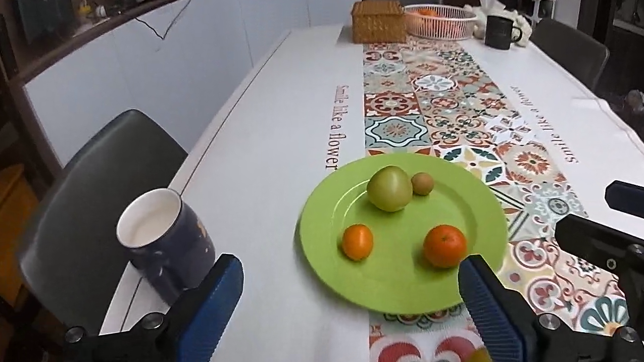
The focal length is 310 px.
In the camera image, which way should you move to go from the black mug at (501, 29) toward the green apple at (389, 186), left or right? Left.
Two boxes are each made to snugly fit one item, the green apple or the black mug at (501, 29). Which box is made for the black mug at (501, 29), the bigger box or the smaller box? The bigger box.
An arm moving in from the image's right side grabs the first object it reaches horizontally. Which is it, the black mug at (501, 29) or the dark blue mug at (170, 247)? The black mug.
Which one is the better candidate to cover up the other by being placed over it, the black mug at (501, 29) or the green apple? The black mug.
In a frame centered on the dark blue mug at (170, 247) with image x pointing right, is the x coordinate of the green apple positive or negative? Positive.
